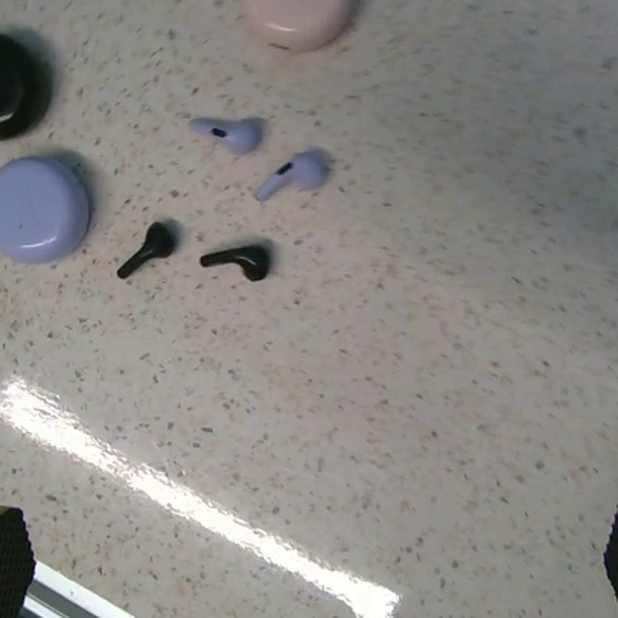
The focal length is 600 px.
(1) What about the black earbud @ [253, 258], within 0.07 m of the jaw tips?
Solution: No.
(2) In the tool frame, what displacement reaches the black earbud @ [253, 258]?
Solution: Left: 0.026 m, down: 0.021 m and forward: 0.177 m.
